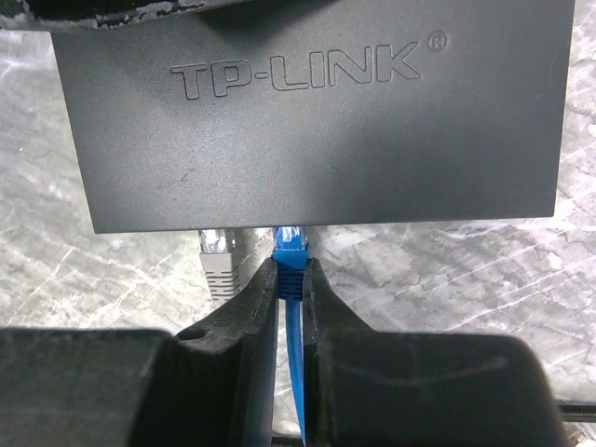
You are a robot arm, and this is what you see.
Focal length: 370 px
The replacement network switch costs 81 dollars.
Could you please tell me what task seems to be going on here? Plugging in or unplugging a network cable
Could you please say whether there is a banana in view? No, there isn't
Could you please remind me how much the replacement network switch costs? The replacement network switch costs 81 dollars.
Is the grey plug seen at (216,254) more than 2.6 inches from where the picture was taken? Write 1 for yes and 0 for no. 1
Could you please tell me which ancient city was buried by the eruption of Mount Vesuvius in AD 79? Pompeii
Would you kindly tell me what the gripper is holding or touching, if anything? A blue cable connector
